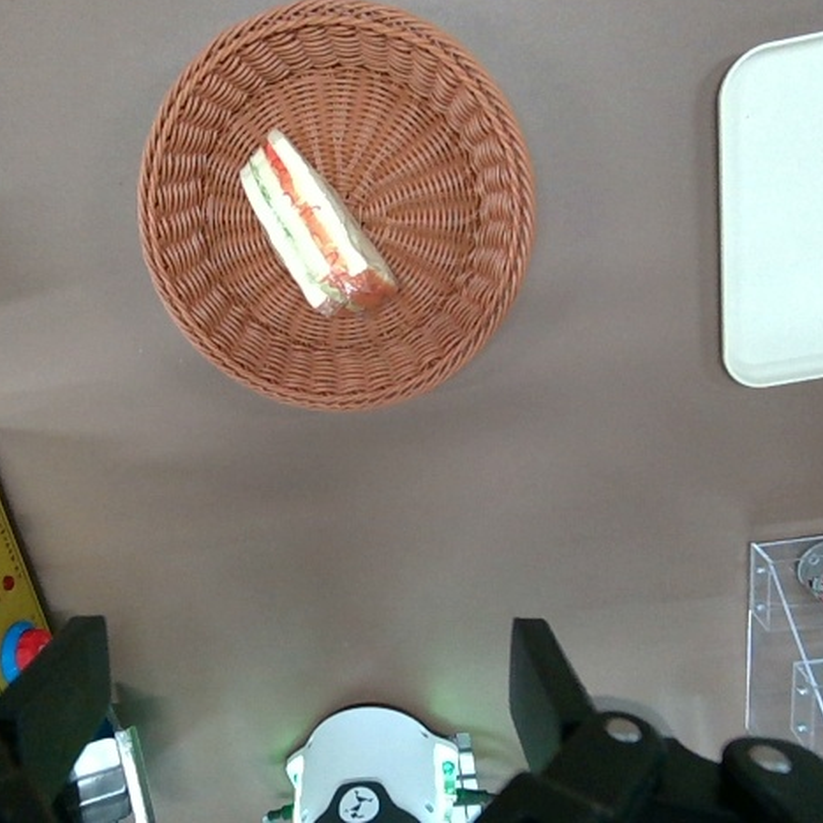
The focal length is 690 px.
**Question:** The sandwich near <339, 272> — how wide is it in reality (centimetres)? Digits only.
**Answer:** 5.5

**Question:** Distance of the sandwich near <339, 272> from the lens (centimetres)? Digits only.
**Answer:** 44.6

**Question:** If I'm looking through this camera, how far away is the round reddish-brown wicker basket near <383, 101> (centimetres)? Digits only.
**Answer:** 51.0

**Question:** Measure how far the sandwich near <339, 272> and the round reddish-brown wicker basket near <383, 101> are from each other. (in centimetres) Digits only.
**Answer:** 15.8

